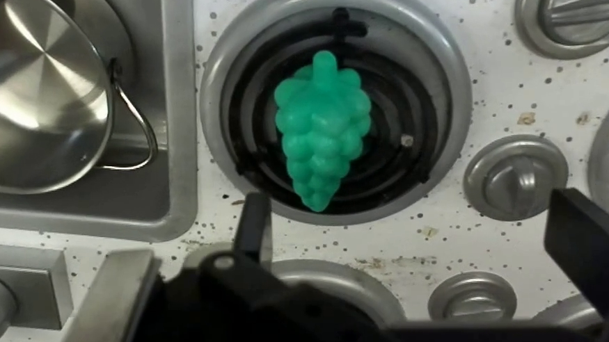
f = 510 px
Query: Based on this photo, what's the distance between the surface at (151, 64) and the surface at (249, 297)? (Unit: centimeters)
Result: 21.4
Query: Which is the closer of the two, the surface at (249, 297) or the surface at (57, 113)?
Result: surface at (249, 297)
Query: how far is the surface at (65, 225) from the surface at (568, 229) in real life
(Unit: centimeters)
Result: 27.0
